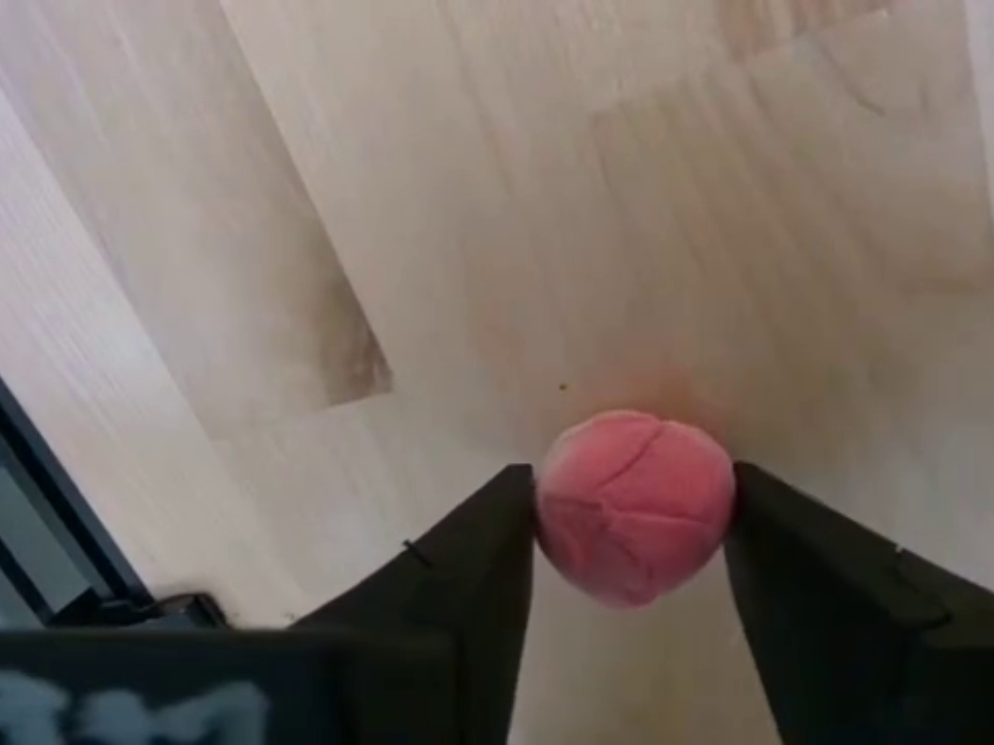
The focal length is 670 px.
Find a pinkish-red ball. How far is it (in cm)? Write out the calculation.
Location: (636, 508)
Endpoints: (576, 584), (683, 424)
Apparent size = sqrt((683 - 576)^2 + (584 - 424)^2) = 192 px
True size: about 2.7 cm
Depth = focal length * true size / apparent size = 670 * 2.7 / 192 = 9.4 cm
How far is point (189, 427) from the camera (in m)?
0.134
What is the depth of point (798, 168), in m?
0.088
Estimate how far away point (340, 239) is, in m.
0.108
